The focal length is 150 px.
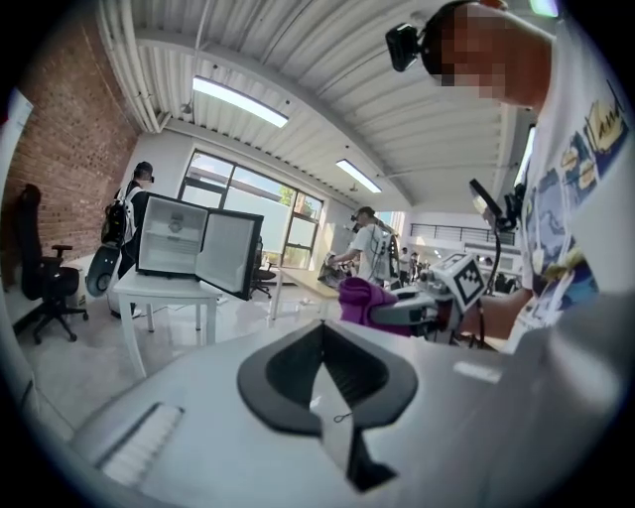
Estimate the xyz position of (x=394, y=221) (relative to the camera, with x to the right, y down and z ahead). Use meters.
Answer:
(2.045, -0.739, 3.844)

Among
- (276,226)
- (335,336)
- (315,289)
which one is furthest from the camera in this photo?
(276,226)

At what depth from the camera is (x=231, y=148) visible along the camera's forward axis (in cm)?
232.2

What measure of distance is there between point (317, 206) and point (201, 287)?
12.782 ft

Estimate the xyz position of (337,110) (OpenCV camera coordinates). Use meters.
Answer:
(0.216, -1.723, 1.458)

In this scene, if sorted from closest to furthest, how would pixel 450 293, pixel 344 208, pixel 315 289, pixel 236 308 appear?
pixel 450 293 → pixel 315 289 → pixel 236 308 → pixel 344 208

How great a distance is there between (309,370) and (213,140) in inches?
138.31

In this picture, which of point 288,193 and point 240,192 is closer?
point 240,192

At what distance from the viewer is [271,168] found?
3019 millimetres

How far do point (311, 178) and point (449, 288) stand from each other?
3.900m

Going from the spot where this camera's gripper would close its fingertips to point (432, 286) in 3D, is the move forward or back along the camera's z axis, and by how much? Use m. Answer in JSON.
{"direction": "forward", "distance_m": 0.101}

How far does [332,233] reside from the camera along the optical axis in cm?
372.7

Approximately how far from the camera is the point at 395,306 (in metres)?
0.198

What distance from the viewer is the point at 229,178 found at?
271.1 cm

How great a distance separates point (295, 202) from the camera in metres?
3.806

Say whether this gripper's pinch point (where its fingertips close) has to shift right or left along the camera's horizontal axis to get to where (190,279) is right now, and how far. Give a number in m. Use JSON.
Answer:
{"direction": "left", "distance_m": 0.794}

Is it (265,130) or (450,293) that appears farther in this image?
(265,130)

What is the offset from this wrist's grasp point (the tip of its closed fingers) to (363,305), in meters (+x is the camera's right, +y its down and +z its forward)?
(0.055, 0.030, 0.097)

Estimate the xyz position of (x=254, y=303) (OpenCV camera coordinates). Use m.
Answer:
(-1.052, 0.875, 2.177)

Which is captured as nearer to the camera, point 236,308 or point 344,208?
point 236,308

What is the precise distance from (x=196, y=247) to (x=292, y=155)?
8.860ft

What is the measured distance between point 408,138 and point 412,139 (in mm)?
60

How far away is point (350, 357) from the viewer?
73mm

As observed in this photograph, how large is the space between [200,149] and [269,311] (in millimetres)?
3334

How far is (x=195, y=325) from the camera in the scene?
3.798 ft

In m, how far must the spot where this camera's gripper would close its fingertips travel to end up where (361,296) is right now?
0.113

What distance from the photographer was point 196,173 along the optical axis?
228.4 centimetres
